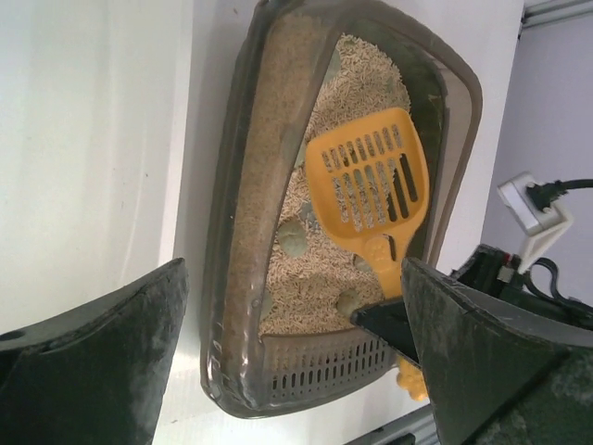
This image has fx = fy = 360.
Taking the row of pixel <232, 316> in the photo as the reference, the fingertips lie above it.
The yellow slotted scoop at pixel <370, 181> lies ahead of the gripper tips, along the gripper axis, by 14 centimetres.
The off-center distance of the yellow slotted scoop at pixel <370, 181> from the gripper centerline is 6 centimetres right.
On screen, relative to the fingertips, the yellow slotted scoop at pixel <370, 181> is higher.
